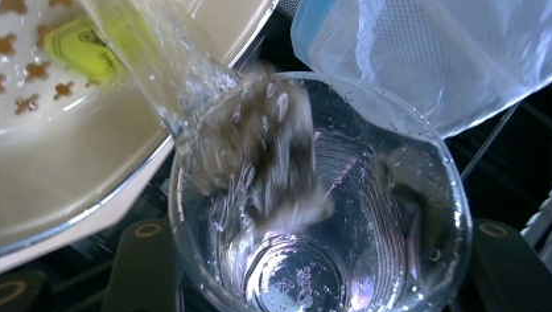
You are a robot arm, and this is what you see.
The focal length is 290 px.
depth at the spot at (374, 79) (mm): 233
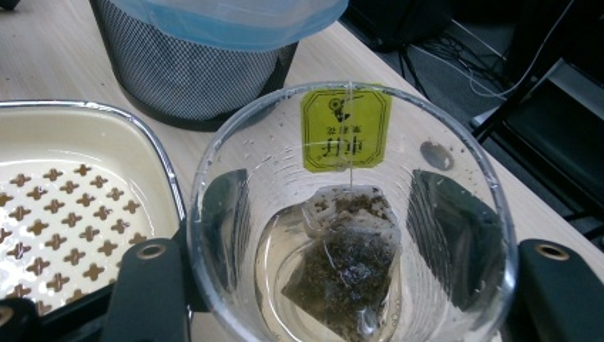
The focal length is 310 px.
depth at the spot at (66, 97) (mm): 304
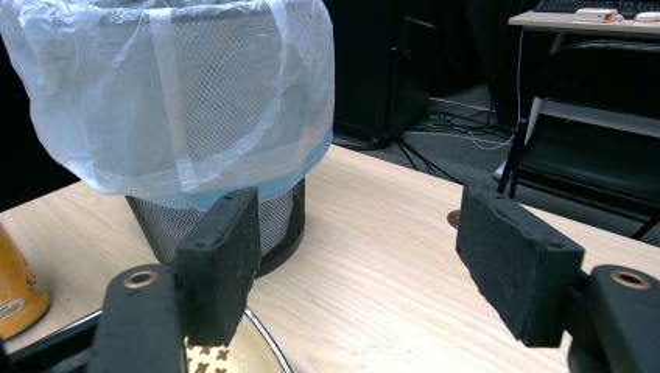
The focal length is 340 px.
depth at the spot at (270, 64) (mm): 250
